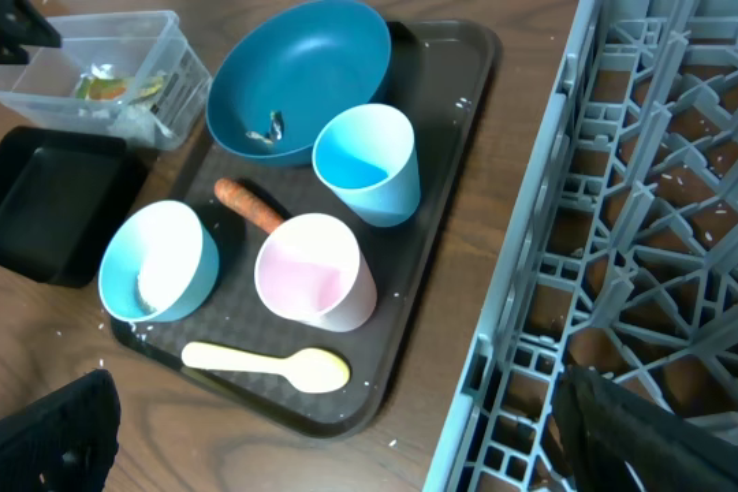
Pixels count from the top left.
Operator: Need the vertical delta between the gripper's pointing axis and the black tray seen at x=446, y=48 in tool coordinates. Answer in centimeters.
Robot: 7 cm up
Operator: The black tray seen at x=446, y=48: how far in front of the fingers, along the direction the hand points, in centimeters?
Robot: 41 cm
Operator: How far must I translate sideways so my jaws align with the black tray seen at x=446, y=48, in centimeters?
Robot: 12 cm right
